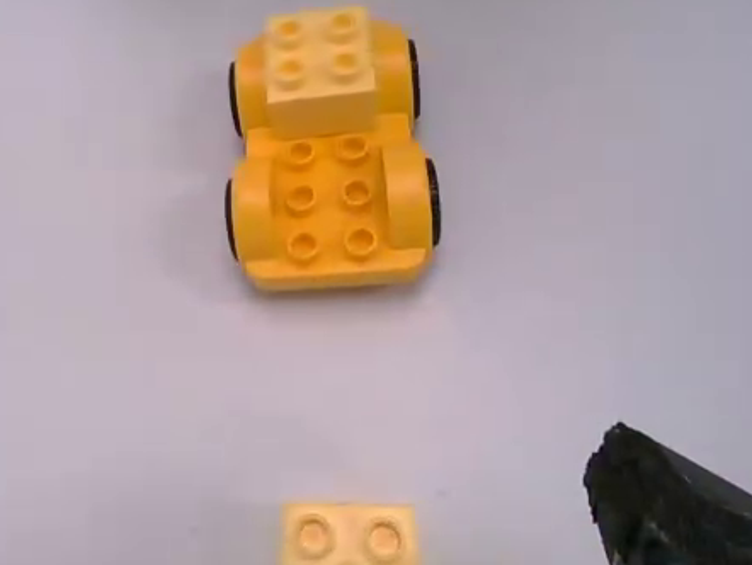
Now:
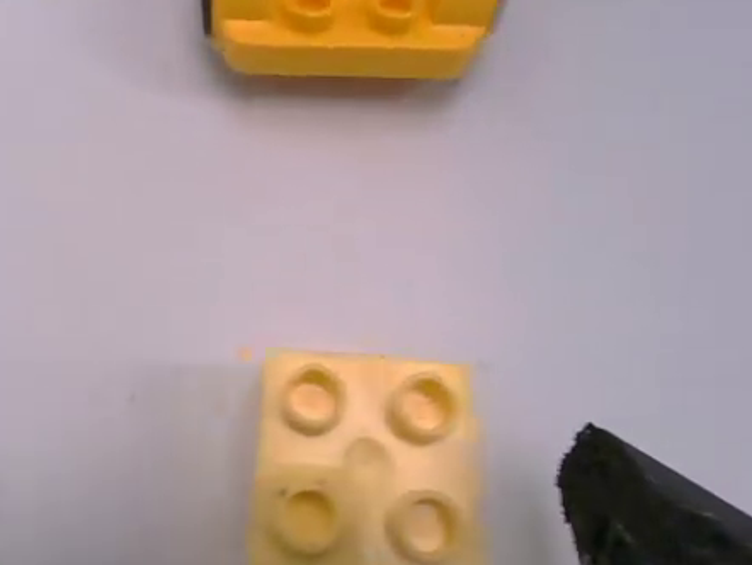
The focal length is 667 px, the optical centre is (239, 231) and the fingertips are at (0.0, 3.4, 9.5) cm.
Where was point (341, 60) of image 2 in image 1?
[328, 281]
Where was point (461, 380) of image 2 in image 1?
[409, 518]
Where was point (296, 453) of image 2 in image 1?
out of view
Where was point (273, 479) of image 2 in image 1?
out of view
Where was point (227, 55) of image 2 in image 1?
[250, 277]
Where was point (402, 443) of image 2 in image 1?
out of view
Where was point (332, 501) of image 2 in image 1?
out of view
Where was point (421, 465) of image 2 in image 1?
out of view
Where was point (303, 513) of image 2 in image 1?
out of view
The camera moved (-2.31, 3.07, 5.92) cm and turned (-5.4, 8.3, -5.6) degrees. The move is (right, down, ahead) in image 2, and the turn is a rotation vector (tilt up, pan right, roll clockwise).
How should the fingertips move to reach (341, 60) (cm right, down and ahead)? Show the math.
Same point in image 1: (328, 281)
Lens distortion: small
Corrected for the turn = (328, 281) rotated by (5.4, -8.3, 5.6) degrees = (229, 222)
Shift in y = 222 - 60 = 162 px
Pixels from centre = 222 - 231 = -9 px
Depth = (focal length * move down - pixels from centre * move ahead) / shift = (667 * 3.07 - (-9) * 5.92) / 162 = (2047.69 - (-53.28)) / 162 = 2100.97 / 162 = 13.0 cm
Right of the camera = (x - centre x) * depth / focal length = (341 - 239) * 13.0 / 667 = 2.0 cm
Down from the camera = (y - centre y) * depth / focal length = (60 - 231) * 13.0 / 667 = -3.3 cm
From the fingertips = (right, down, depth) - fingertips = (2.0, -3.3, 13.0) - (0.0, 3.4, 9.5) = (2.0, -6.7, 3.5) cm
If I closed now, would that point be between the fingertips? no
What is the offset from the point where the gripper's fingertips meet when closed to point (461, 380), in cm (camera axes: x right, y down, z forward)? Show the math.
Same point in image 1: (409, 518)
Lens distortion: small
Corrected for the turn = (409, 518) rotated by (5.4, -8.3, 5.6) degrees = (281, 450)
Shift in x = 281 - 461 = -180 px
Pixels from centre = 281 - 239 = 42 px
Depth = (focal length * move right - pixels from centre * move ahead) / shift = (667 * (-2.31) - 42 * 5.92) / (-180) = (-1540.77 - 248.64) / (-180) = -1789.41 / (-180) = 9.9 cm
Right of the camera = (x - centre x) * depth / focal length = (461 - 239) * 9.9 / 667 = 3.3 cm
Down from the camera = (y - centre y) * depth / focal length = (380 - 231) * 9.9 / 667 = 2.2 cm
From the fingertips = (right, down, depth) - fingertips = (3.3, 2.2, 9.9) - (0.0, 3.4, 9.5) = (3.3, -1.2, 0.4) cm
If I closed now, would that point be between the fingertips? maybe
